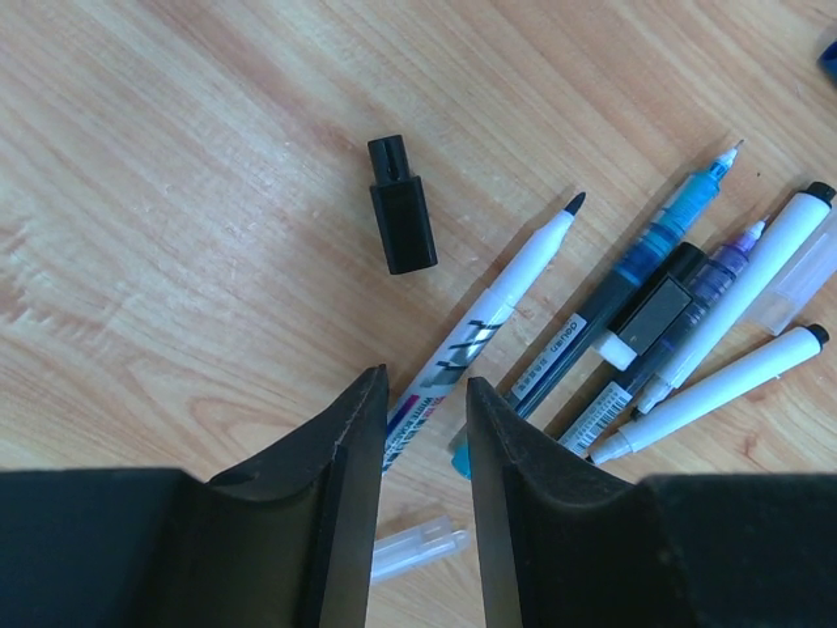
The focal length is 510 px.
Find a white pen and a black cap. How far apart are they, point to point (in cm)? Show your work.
White pen: at (495, 304), depth ≈ 14.3 cm
Black cap: at (399, 203), depth ≈ 12.6 cm
Difference across the image ≈ 3.5 cm
Depth difference = 14.3 - 12.6 = 1.7 cm
Total distance = √(difference across the image² + depth difference²) = √(3.5² + 1.7²) = 3.9 cm
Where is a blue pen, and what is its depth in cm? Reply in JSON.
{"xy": [699, 190], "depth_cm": 13.8}
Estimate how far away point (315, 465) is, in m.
0.080
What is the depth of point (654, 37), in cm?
13.2
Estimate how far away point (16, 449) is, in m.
0.144
